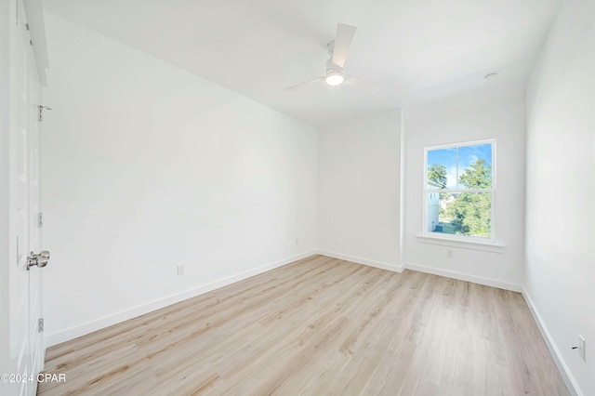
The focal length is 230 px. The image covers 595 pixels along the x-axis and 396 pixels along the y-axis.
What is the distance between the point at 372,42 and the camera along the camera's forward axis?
6.97 feet

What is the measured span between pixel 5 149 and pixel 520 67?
3947 millimetres

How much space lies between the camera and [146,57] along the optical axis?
7.81 ft

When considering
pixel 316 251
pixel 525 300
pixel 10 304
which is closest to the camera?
pixel 10 304

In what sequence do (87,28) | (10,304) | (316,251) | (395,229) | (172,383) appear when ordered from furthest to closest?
1. (316,251)
2. (395,229)
3. (87,28)
4. (172,383)
5. (10,304)

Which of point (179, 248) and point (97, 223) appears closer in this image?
point (97, 223)

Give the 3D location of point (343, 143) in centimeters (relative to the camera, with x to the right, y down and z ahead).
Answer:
(90, -106, 450)

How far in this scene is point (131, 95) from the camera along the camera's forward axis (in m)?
2.30

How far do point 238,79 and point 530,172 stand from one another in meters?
3.68

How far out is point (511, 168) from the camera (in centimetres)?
323

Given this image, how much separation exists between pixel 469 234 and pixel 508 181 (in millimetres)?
937

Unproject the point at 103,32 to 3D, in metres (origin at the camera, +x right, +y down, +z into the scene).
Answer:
(-1.74, -1.49, 2.06)

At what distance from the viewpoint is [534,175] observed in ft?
8.32

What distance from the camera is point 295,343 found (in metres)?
2.01

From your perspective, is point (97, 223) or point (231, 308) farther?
point (231, 308)

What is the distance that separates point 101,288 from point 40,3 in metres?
2.14

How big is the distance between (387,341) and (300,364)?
83cm

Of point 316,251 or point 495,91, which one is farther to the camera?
point 316,251

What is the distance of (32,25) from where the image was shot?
1168 millimetres

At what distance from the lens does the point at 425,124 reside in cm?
393

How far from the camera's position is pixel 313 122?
4.53 meters

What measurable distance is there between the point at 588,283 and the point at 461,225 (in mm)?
2592

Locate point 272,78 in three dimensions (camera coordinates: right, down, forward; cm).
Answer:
(-30, -147, 283)
